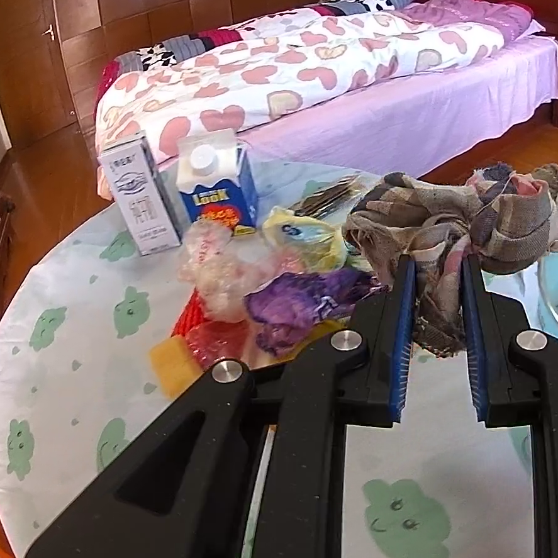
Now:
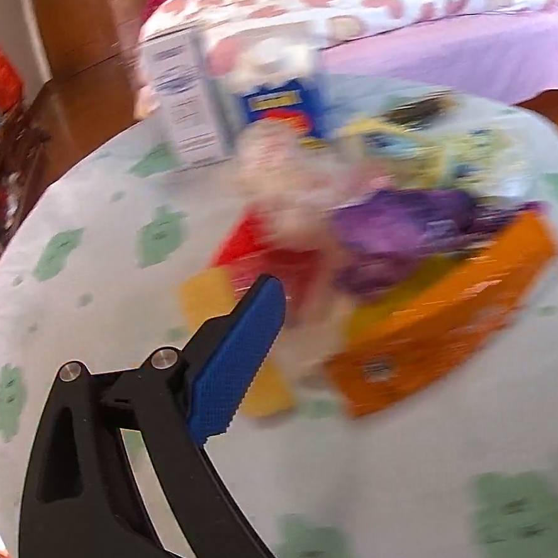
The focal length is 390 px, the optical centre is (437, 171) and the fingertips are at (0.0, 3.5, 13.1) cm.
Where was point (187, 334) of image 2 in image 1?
[158, 387]
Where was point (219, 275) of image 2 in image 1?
[178, 341]
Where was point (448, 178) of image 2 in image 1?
[343, 258]
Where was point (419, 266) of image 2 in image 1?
[315, 329]
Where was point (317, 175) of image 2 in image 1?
[238, 266]
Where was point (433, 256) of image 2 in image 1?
[326, 321]
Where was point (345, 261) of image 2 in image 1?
[259, 329]
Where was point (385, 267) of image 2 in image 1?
[285, 332]
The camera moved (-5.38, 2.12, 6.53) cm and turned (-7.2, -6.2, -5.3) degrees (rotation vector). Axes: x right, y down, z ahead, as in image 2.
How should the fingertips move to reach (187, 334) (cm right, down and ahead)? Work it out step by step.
Same point in image 1: (158, 387)
Lens distortion: too large to triangulate
Depth ≈ 18.6 cm
Right of the camera ≈ -15.3 cm
Down from the camera ≈ 9.9 cm
From the fingertips = (right, down, depth) − fingertips = (-15.3, 9.9, 18.6) − (0.0, 3.5, 13.1) = (-15.3, 6.4, 5.5) cm
Is that point where the fingertips would close? no
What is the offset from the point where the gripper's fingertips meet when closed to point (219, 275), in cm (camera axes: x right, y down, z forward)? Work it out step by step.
Same point in image 1: (178, 341)
Lens distortion: too large to triangulate
Depth ≈ 17.3 cm
Right of the camera ≈ -11.2 cm
Down from the camera ≈ 5.3 cm
From the fingertips = (right, down, depth) − fingertips = (-11.2, 5.3, 17.3) − (0.0, 3.5, 13.1) = (-11.2, 1.8, 4.2) cm
Is that point where the fingertips would close? no
